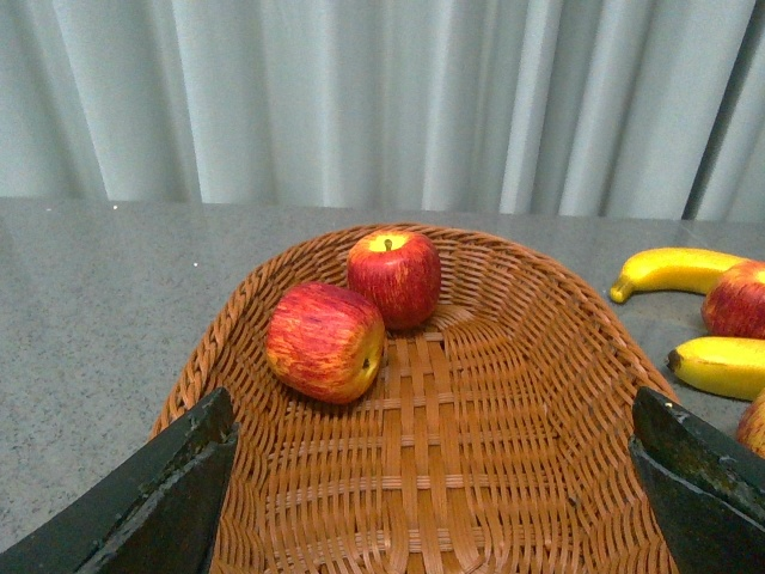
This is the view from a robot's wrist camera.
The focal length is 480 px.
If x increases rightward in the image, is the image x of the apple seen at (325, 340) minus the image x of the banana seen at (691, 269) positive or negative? negative
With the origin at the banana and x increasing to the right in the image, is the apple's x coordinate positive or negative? negative
